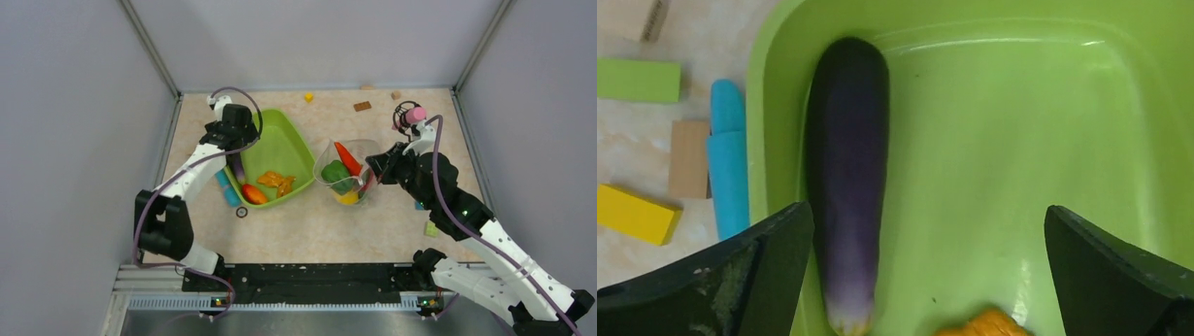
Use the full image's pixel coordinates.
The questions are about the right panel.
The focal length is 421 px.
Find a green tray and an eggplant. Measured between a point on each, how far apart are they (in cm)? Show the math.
Green tray: at (1109, 124), depth ≈ 30.1 cm
Eggplant: at (848, 182), depth ≈ 24.5 cm
Gap across the image ≈ 18.2 cm
Depth gap = 30.1 − 24.5 = 5.6 cm
Distance = √(gap across the image² + depth gap²) = √(18.2² + 5.6²) = 19.0 cm
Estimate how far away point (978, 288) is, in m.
0.290
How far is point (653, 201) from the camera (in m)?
0.271
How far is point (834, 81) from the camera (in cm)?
24.6
